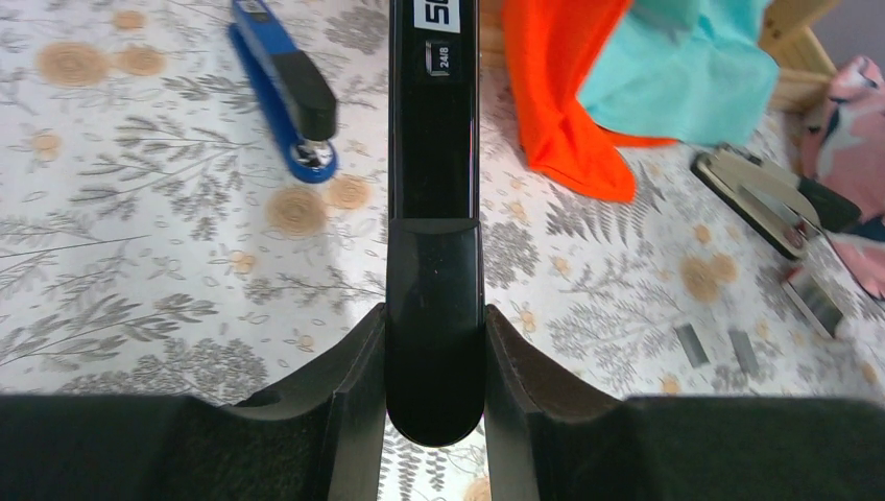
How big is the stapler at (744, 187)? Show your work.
Physical size: about 14.1 cm
Opposite edges: (695, 159), (819, 229)
Size in the image = sqrt((819 - 695)^2 + (229 - 159)^2) = 142 px
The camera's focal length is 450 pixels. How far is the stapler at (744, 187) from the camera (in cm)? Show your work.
Distance from the camera = focal length * physical size / size in the image = 450 * 14.1 / 142 = 44.7 cm
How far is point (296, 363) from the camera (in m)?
0.28
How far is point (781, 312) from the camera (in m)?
0.44
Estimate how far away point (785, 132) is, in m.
0.58
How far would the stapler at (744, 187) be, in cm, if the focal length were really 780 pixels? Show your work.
Distance from the camera = focal length * physical size / size in the image = 780 * 14.1 / 142 = 77.5 cm
